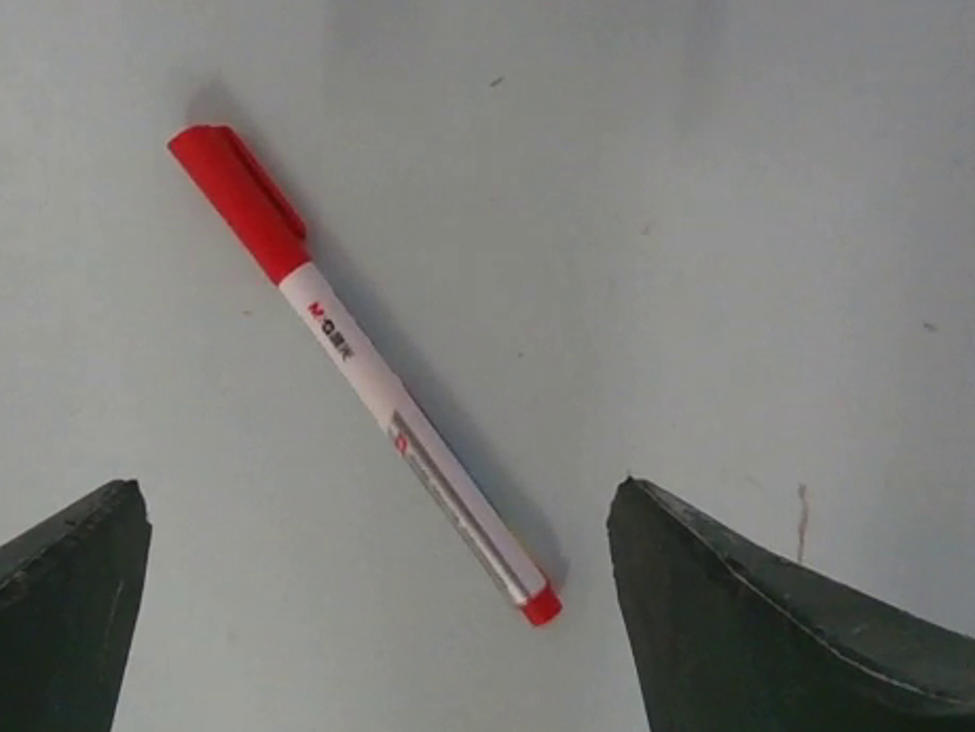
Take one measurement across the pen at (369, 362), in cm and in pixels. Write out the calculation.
Physical size ≈ 14.1 cm
Endpoints: (193, 128), (557, 611)
Apparent size = √((557 - 193)² + (611 - 128)²) = 605 px
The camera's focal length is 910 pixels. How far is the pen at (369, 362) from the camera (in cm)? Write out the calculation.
Depth = focal length · physical size / apparent size = 910 · 14.1 / 605 = 21.2 cm
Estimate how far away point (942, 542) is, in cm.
19.9
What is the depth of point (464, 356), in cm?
21.3
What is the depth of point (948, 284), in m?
0.192
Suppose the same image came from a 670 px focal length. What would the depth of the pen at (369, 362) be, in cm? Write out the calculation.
Depth = focal length · physical size / apparent size = 670 · 14.1 / 605 = 15.6 cm
